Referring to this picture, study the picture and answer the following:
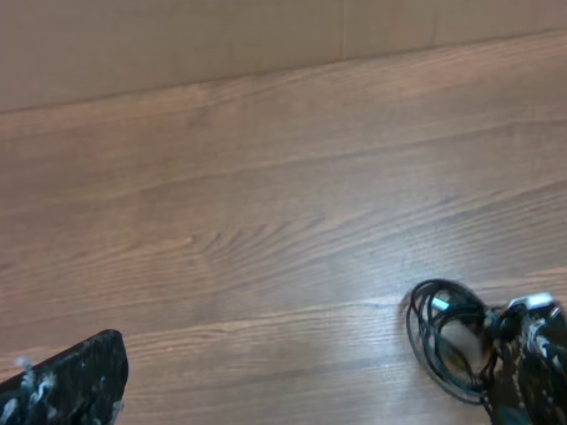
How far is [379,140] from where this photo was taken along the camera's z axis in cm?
59.0

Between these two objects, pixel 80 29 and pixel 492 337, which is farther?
pixel 80 29

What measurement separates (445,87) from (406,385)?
0.43m

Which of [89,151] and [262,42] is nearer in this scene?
[262,42]

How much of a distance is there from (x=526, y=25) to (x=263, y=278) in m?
0.56

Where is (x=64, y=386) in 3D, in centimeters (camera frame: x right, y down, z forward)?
(-4.0, 3.2, 7.8)

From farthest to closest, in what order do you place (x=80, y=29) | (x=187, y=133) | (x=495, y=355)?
(x=187, y=133) > (x=80, y=29) > (x=495, y=355)

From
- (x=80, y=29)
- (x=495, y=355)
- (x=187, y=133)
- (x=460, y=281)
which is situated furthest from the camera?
(x=187, y=133)

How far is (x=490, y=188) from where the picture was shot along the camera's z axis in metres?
0.54

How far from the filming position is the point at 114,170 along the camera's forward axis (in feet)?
2.08

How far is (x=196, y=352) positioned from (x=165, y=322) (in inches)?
2.30

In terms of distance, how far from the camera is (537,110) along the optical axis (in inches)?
22.41

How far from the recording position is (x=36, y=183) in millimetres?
645

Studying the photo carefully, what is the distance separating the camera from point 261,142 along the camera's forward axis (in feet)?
2.02

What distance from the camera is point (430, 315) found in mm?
496

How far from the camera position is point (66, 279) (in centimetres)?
58.7

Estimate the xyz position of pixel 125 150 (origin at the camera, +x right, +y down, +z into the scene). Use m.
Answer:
(-0.238, -0.095, 0.643)

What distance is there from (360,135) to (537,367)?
0.54 metres

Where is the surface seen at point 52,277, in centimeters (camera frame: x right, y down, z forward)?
(-31.5, 8.9, 59.1)

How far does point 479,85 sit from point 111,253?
23.51 inches

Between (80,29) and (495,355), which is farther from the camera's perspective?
(80,29)

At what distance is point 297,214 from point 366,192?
4.08 inches

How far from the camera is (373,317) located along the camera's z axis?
0.51m
